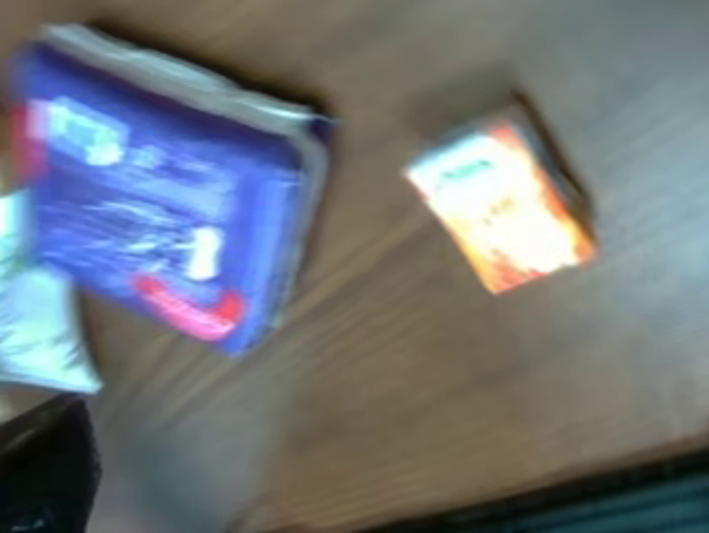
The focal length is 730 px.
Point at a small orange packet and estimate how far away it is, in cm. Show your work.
Location: (496, 188)
Opposite edges: (459, 135), (552, 271)
Apparent size = √((552 − 459)² + (271 − 135)²) = 165 px
Real size ≈ 7.2 cm
Distance = focal length × real size ÷ apparent size = 730 × 7.2 ÷ 165 = 31.9 cm
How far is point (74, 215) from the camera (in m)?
0.33
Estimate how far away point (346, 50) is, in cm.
31.8
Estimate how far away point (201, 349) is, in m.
0.46
